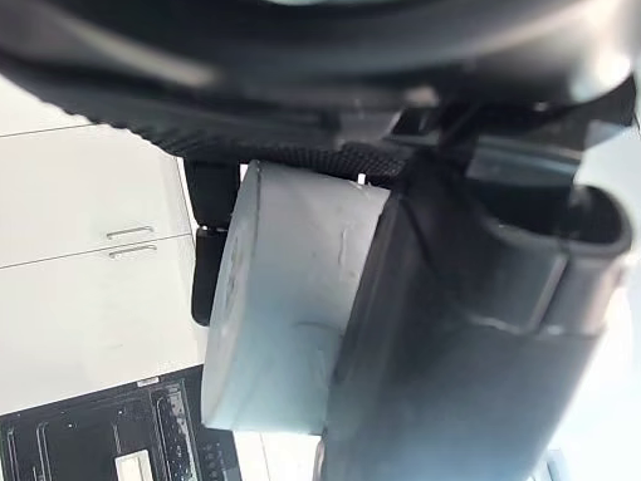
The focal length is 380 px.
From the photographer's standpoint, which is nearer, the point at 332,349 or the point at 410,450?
the point at 410,450

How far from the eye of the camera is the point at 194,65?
1.86 inches

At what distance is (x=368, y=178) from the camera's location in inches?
4.07

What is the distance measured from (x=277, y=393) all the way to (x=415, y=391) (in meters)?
0.04

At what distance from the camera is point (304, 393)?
8.7cm

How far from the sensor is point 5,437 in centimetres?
114.7

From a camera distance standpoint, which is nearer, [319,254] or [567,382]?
[567,382]

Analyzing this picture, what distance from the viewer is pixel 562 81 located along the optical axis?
47mm

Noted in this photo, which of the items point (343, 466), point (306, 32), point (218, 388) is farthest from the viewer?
point (218, 388)

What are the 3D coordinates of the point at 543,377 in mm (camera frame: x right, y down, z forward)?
(31, 19, 51)

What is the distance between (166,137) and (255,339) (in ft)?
0.15

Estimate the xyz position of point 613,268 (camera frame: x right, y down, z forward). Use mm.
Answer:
(37, 3, 46)

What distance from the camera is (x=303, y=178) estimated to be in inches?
3.83

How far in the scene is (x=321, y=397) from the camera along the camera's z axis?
0.09 metres

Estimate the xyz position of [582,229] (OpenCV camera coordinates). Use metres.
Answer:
(0.038, -0.002, 0.054)

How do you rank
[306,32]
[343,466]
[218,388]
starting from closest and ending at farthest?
[306,32], [343,466], [218,388]

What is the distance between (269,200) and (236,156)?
0.02 metres

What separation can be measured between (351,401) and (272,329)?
0.96 inches

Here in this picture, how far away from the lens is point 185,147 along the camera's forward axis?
0.09 m

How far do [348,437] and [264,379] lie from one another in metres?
0.03

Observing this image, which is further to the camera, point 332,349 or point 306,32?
point 332,349

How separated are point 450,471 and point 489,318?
0.096 feet

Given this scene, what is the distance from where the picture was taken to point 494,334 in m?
0.05
